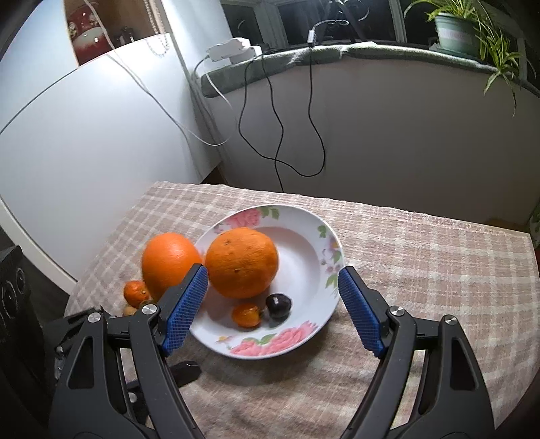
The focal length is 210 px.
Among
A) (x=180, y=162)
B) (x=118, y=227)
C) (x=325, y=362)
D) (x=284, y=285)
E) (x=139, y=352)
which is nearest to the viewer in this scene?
(x=139, y=352)

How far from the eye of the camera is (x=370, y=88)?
14.16 inches

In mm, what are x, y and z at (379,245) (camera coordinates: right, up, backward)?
(125, -37, -216)

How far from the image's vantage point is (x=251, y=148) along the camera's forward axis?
0.62m

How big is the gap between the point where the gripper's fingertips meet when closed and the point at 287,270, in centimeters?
9.5

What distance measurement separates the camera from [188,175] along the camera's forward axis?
62.5cm

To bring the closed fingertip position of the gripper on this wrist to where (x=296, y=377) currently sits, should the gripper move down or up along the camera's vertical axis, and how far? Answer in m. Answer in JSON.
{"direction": "down", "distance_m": 0.109}

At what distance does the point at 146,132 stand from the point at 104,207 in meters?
0.23

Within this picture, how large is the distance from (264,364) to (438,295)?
0.19 metres

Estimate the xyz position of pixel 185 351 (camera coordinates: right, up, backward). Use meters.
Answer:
(-0.095, -0.152, -0.178)

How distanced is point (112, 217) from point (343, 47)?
667 mm

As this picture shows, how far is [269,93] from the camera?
45.9 cm

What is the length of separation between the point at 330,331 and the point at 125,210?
1.735 ft

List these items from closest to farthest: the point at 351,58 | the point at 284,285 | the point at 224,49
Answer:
1. the point at 284,285
2. the point at 351,58
3. the point at 224,49

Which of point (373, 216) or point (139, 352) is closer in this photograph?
point (139, 352)

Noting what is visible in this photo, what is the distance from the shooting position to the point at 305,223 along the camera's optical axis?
0.759 feet

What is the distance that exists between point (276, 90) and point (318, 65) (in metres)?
0.12

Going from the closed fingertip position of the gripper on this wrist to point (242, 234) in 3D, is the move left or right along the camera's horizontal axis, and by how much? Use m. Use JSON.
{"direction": "left", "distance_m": 0.028}

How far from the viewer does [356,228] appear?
24.2 cm

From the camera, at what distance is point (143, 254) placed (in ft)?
0.56

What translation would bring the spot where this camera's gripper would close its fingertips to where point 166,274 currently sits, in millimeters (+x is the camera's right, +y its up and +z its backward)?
(-89, -14, -24)

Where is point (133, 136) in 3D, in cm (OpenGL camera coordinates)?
(-35.9, 20.1, -42.6)

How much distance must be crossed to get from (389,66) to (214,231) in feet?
1.52

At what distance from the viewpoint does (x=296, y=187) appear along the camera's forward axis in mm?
663

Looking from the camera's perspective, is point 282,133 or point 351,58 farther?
point 282,133

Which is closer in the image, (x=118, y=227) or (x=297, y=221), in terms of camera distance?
(x=297, y=221)

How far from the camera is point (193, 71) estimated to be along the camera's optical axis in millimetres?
519
